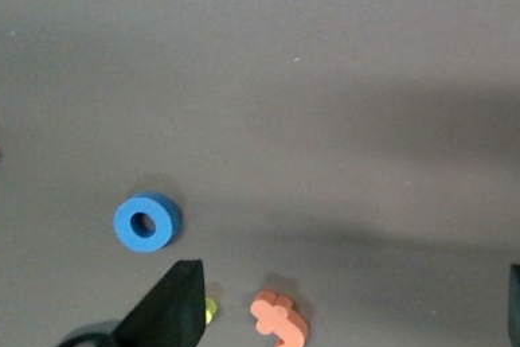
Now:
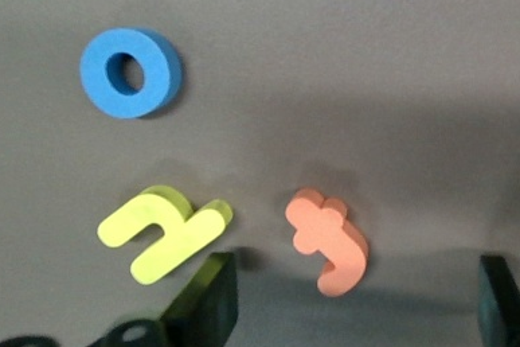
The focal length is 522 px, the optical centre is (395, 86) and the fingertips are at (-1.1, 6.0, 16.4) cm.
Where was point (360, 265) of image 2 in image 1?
[301, 340]
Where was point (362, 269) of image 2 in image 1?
[302, 343]
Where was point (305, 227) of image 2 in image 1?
[263, 318]
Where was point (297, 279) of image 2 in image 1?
out of view
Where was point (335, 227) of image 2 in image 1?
[283, 318]
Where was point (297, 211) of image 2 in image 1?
[258, 308]
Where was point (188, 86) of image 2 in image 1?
[184, 226]
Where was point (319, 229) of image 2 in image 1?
[272, 319]
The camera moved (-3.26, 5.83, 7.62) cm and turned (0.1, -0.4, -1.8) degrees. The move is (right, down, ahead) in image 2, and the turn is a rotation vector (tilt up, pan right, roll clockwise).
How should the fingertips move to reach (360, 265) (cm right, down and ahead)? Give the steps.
Match in image 1: (301, 340)
Lens distortion: small
Without the rotation = (301, 340) rotated by (-0.1, 0.4, 1.8) degrees = (297, 338)
Parallax in y = 338 - 265 = 73 px
Pixels from centre = 338 - 86 = 252 px
Depth = (focal length * move down - pixels from centre * move ahead) / parallax = (522 * 5.83 - 252 * 7.62) / 73 = (3043.26 - 1920.24) / 73 = 1123.02 / 73 = 15.4 cm
Right of the camera = (x - centre x) * depth / focal length = (360 - 395) * 15.4 / 522 = -1.0 cm
Down from the camera = (y - centre y) * depth / focal length = (265 - 86) * 15.4 / 522 = 5.3 cm
Offset = (right, down, depth) - fingertips = (-1.0, 5.3, 15.4) - (-1.1, 6.0, 16.4) = (0.1, -0.7, -1.0) cm
Between the fingers? yes
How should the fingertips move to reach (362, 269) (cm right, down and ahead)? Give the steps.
Match in image 1: (302, 343)
Lens distortion: small
Without the rotation = (302, 343) rotated by (-0.1, 0.4, 1.8) degrees = (298, 341)
Parallax in y = 341 - 269 = 72 px
Pixels from centre = 341 - 86 = 255 px
Depth = (focal length * move down - pixels from centre * move ahead) / parallax = (522 * 5.83 - 255 * 7.62) / 72 = (3043.26 - 1943.1) / 72 = 1100.16 / 72 = 15.3 cm
Right of the camera = (x - centre x) * depth / focal length = (362 - 395) * 15.3 / 522 = -1.0 cm
Down from the camera = (y - centre y) * depth / focal length = (269 - 86) * 15.3 / 522 = 5.4 cm
Offset = (right, down, depth) - fingertips = (-1.0, 5.4, 15.3) - (-1.1, 6.0, 16.4) = (0.1, -0.6, -1.1) cm
Between the fingers? yes
